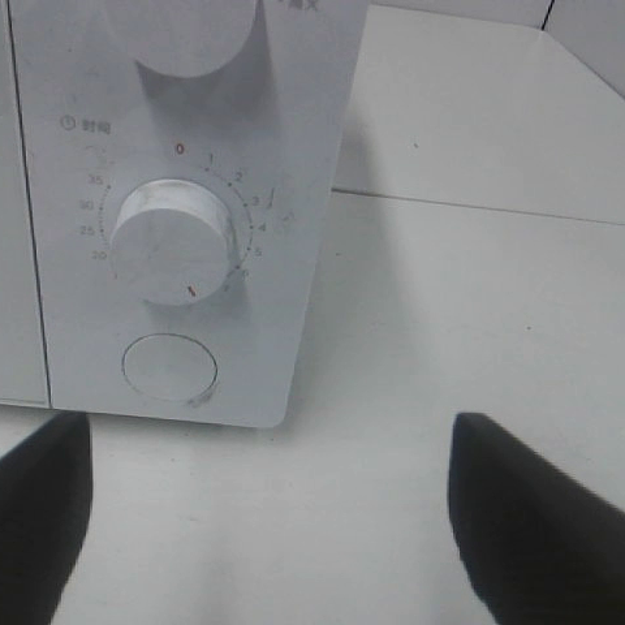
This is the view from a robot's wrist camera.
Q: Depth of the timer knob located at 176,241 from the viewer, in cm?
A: The camera is 19.3 cm from the timer knob located at 176,241.
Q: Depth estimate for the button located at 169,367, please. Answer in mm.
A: Maybe 247 mm.
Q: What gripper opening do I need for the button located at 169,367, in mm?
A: About 36 mm.
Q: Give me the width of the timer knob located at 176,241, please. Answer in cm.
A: 3.6 cm wide.
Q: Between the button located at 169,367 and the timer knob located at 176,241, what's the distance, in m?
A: approx 0.070 m
